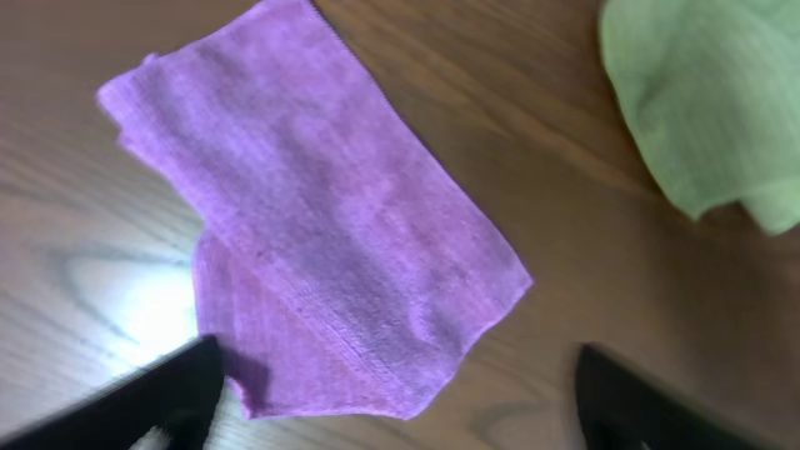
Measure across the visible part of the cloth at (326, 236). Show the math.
Actual span ≈ 31.1 cm
Opposite edges: (212, 35), (423, 407)
Span in the image = √((423 - 212)² + (407 - 35)²) = 428 px
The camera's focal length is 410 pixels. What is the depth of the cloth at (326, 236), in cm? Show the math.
Distance = focal length × actual span / span in the image = 410 × 31.1 / 428 = 29.8 cm
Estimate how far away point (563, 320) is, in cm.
31.9
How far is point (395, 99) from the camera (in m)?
0.300
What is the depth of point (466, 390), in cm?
31.3
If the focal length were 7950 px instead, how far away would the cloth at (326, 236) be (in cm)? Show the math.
Distance = focal length × actual span / span in the image = 7950 × 31.1 / 428 = 577.7 cm
